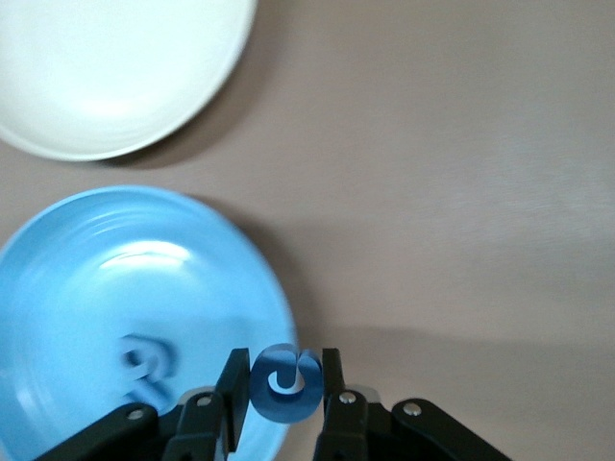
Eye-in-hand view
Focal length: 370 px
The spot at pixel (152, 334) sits 0.229 m from the camera.
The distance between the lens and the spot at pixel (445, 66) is 0.210 m.
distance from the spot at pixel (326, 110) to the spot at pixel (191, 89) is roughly 0.081 m
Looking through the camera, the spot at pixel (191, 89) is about 0.219 m away.
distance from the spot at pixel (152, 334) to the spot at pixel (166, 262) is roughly 0.046 m
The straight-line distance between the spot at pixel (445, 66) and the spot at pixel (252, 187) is 0.131 m.
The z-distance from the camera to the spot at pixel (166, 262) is 0.226 m.
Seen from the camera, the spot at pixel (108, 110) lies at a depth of 0.232 m.
